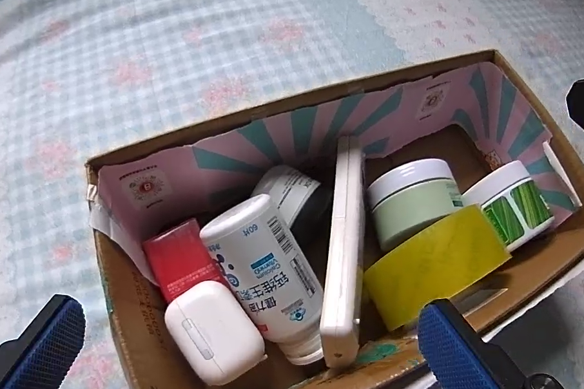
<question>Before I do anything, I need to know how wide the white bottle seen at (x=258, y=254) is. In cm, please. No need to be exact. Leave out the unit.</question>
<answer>5</answer>
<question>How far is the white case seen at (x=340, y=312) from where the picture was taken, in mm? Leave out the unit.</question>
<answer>188</answer>
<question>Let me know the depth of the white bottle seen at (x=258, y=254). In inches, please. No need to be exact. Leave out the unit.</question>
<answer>9</answer>
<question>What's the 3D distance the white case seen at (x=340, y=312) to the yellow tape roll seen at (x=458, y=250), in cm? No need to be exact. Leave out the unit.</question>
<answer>8</answer>
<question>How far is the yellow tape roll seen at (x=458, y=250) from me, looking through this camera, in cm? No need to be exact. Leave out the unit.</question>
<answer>20</answer>
